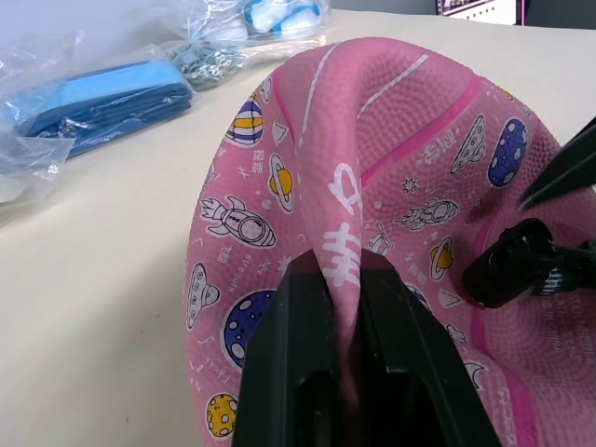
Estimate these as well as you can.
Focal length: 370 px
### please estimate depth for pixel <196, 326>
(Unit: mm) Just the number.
110

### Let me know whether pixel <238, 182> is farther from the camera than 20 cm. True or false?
False.

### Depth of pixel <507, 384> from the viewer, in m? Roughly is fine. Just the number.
0.11

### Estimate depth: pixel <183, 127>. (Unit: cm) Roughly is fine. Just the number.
44

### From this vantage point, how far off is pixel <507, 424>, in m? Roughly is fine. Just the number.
0.09

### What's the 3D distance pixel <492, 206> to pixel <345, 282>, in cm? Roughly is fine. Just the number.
10

